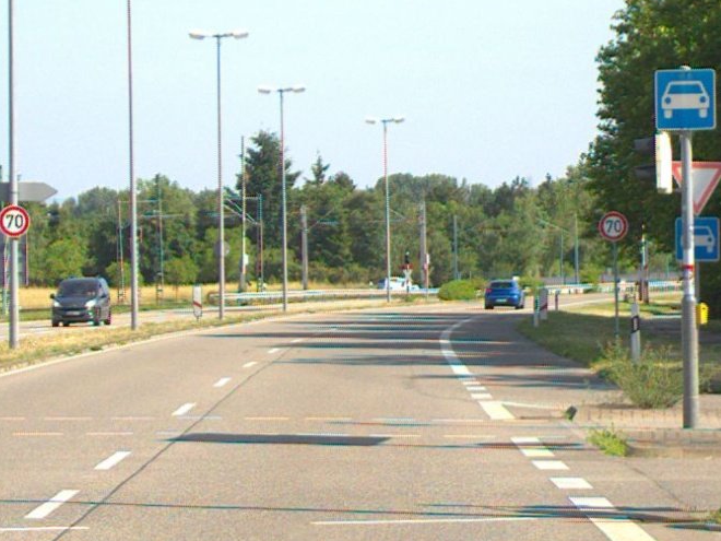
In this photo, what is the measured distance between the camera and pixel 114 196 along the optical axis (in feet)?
234

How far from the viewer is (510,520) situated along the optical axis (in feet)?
76.5

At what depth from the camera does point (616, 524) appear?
2296cm

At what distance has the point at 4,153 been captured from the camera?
71735mm
